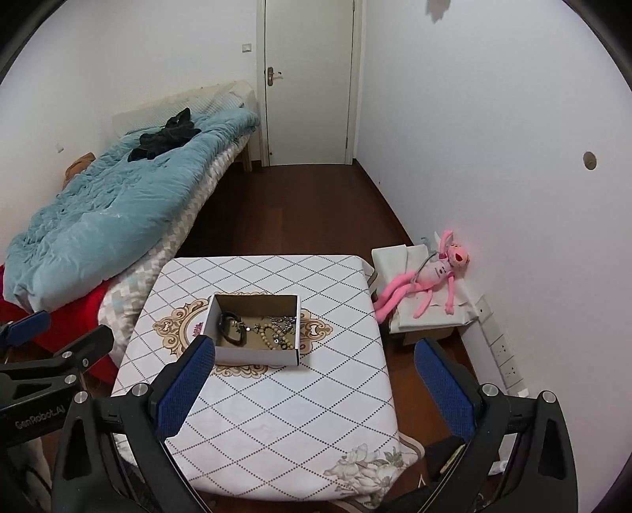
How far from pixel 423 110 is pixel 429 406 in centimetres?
133.9

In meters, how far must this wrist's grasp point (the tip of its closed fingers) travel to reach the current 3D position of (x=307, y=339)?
0.365

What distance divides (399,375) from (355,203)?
51.94 inches

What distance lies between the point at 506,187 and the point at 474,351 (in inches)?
24.04

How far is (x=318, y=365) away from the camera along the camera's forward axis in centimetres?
43.6

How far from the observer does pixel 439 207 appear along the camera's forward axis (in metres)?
0.986

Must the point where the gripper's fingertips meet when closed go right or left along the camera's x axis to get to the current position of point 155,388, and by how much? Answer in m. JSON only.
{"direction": "left", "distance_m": 0.057}

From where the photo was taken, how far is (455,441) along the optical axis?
62.1 centimetres

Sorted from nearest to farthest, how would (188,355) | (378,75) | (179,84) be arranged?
(188,355) < (378,75) < (179,84)

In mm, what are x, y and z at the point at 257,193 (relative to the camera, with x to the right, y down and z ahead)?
(-460, -605, 1873)

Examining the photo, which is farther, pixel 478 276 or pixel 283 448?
pixel 478 276

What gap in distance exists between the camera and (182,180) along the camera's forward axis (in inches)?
31.30

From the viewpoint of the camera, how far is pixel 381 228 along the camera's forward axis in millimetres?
1569

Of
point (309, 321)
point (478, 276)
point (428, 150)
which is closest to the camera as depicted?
point (309, 321)

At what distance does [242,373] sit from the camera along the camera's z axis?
41.6cm

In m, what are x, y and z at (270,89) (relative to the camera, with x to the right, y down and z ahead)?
(-0.398, -1.627, 1.748)

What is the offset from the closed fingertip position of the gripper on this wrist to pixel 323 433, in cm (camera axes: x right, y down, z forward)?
(1.4, 23.8, 21.1)

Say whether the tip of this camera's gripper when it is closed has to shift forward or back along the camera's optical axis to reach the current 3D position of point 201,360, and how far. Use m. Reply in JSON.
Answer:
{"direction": "back", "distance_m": 0.035}

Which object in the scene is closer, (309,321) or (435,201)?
(309,321)

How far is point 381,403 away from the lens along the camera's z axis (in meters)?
0.376

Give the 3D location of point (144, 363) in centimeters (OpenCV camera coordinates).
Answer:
(-36.4, 20.3, 40.2)

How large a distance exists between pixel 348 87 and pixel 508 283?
6.939ft

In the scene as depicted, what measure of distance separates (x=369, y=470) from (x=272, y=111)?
2460mm

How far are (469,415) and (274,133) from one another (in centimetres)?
245.5

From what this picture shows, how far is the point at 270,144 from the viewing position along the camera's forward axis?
84.34 inches

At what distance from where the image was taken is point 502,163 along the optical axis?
55.1 centimetres
